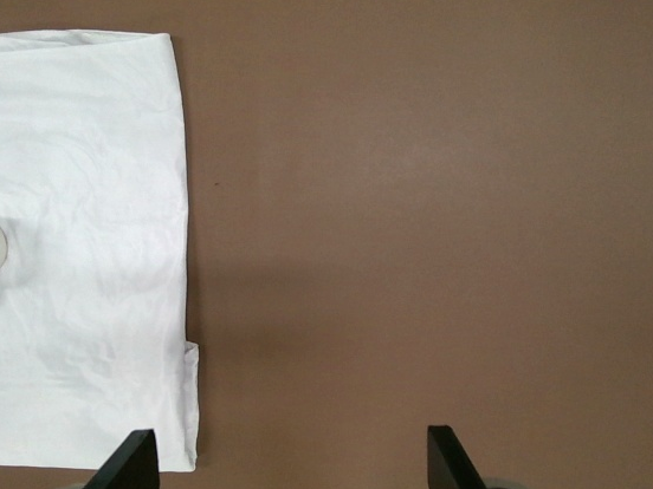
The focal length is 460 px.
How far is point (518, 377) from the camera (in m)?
0.638
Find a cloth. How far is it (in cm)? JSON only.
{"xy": [69, 356], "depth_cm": 63.4}
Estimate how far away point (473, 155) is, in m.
0.600
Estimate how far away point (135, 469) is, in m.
0.132
